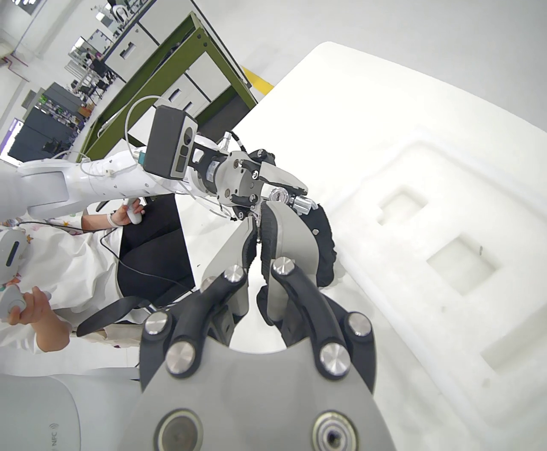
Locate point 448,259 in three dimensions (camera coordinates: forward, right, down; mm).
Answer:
(222, 212, 48)

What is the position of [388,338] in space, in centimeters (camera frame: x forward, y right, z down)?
(24.6, 15.7, 15.2)

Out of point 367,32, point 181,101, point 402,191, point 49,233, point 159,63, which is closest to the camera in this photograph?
point 402,191

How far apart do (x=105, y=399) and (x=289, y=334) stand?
1.481 ft

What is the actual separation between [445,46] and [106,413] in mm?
1822

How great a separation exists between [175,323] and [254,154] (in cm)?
21.0

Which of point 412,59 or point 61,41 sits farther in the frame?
point 61,41

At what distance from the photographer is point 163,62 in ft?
2.677

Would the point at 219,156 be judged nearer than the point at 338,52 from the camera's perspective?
Yes

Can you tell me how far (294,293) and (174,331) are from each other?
42mm

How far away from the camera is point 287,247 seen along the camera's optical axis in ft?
0.315

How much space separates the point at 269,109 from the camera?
530 mm

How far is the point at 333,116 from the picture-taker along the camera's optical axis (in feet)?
1.349

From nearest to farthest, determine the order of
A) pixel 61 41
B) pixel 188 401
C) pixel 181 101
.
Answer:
pixel 188 401, pixel 181 101, pixel 61 41

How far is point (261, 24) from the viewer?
2159 mm

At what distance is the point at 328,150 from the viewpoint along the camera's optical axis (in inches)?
15.31

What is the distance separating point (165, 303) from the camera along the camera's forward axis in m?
0.712

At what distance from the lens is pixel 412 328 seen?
21.6 cm

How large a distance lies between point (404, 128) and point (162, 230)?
751mm

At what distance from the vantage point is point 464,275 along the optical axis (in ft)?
0.682

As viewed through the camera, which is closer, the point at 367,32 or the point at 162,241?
the point at 162,241

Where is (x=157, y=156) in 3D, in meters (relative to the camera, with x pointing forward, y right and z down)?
(0.200, -0.107, -0.061)

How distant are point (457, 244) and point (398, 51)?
4.655ft
